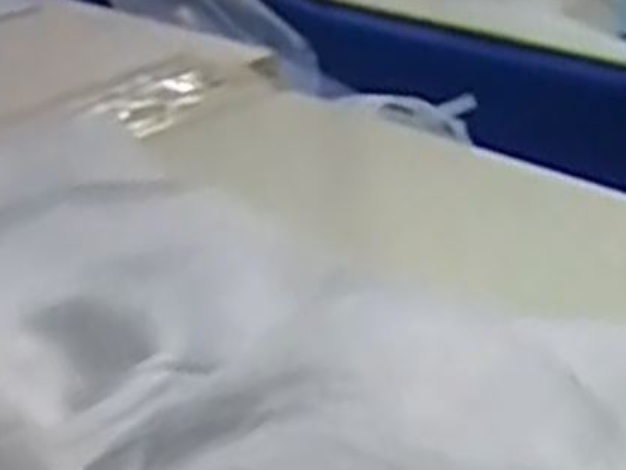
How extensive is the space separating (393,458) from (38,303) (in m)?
0.203

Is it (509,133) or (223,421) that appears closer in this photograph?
(223,421)

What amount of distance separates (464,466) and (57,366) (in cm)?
20.8

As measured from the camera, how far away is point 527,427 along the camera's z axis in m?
0.296

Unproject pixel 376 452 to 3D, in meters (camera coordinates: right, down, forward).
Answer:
(0.016, 0.053, 0.296)

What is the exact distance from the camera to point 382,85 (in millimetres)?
916

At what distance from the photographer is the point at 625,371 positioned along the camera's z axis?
0.998 feet

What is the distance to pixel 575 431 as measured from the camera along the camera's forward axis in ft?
0.964

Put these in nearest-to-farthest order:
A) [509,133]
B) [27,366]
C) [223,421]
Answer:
[223,421], [27,366], [509,133]

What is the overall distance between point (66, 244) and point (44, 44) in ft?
1.480

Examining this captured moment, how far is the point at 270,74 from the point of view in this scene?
794mm

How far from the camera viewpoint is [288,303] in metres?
0.514

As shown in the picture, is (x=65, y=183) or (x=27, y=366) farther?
(x=65, y=183)

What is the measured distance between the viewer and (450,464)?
0.290 meters

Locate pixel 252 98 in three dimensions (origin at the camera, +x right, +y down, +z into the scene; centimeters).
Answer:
(-3.8, -8.6, 75.4)

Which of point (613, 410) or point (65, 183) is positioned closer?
point (613, 410)

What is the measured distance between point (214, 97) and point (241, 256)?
0.238 m

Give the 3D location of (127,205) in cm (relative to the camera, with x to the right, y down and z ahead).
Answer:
(-8.1, -1.3, 52.7)

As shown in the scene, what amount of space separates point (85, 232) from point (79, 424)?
12.3 cm

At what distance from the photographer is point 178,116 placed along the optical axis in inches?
28.71

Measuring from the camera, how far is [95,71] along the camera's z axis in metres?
0.800

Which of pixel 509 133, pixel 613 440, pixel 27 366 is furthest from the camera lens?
pixel 509 133

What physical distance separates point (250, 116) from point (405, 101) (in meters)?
0.180
